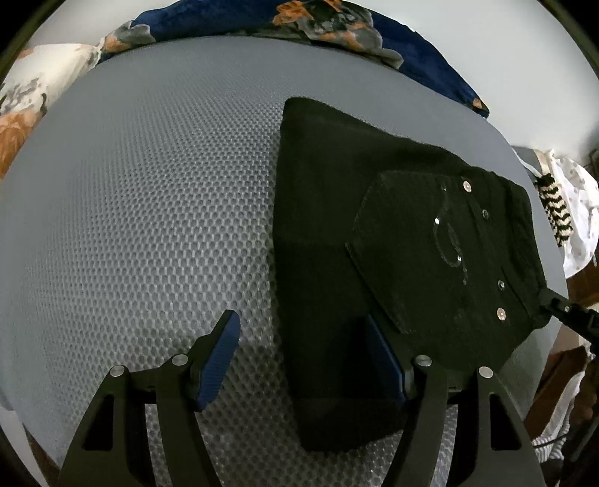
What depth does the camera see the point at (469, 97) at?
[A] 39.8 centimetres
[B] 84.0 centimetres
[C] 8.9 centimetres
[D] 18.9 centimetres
A
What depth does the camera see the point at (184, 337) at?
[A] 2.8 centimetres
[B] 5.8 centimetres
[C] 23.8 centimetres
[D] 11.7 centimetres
D
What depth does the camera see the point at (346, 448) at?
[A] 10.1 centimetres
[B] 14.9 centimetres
A
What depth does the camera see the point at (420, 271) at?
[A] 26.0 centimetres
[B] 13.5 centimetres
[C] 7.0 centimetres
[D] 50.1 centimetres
B
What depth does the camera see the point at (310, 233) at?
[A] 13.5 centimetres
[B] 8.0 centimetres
A
